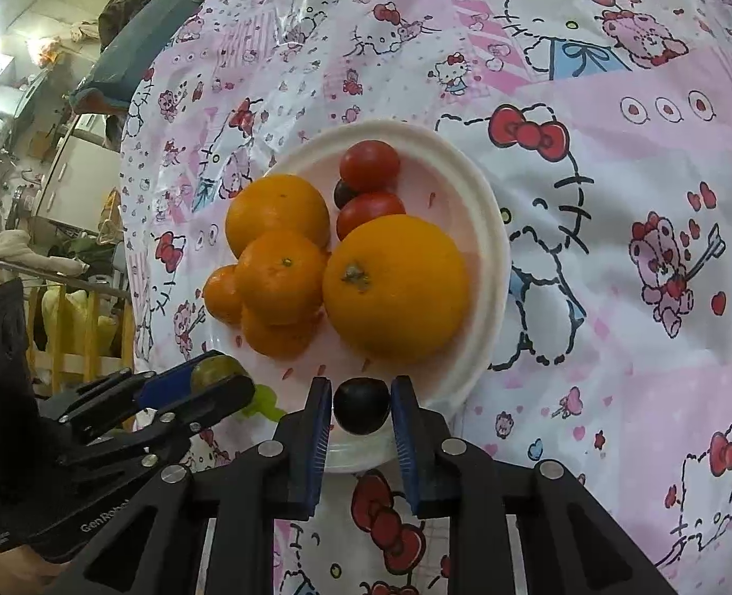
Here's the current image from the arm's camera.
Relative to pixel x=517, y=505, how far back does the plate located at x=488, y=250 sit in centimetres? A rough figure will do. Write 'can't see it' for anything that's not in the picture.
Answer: 6 cm
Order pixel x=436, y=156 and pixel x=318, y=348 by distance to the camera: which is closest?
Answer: Pixel x=436, y=156
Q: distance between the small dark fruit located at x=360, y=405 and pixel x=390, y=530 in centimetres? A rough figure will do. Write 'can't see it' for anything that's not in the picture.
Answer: 8 cm
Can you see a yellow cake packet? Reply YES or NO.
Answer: NO
